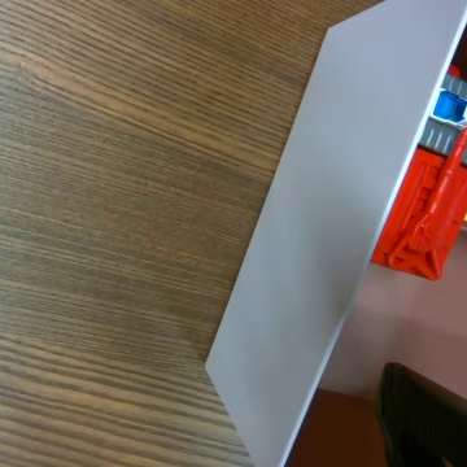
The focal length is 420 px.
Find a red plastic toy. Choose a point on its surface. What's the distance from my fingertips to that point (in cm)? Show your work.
Where the fingertips would meet: pixel (173, 383), depth ≈ 9.5 cm
Red plastic toy: pixel (440, 186), depth ≈ 15.8 cm
Forward = object depth − fingertip depth = 15.8 − 9.5 = 6.3 cm
Right of the fingertips ≈ 10.1 cm
Down from the fingertips ≈ -5.2 cm
Total distance = √(forward² + right² + down²) = √(6.3² + 10.1² + (-5.2)²) = 13.0 cm
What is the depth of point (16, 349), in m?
0.22
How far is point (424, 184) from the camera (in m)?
0.16
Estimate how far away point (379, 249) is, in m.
0.16
